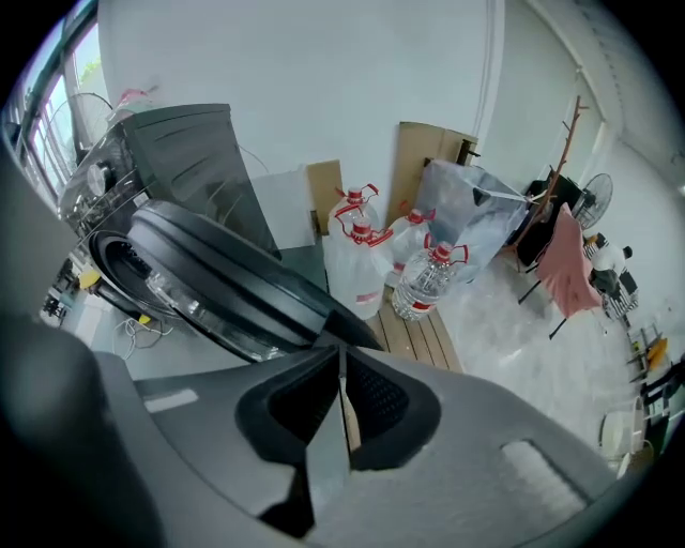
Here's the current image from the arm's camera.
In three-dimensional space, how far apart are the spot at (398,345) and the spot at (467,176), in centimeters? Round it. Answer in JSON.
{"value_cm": 115}

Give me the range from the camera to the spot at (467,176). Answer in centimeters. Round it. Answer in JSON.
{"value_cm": 83}

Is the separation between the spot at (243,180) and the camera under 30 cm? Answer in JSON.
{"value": false}

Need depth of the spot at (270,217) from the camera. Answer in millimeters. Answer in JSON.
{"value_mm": 845}

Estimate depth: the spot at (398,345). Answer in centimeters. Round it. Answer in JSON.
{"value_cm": 77}

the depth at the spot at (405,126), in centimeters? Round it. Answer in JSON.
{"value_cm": 70}

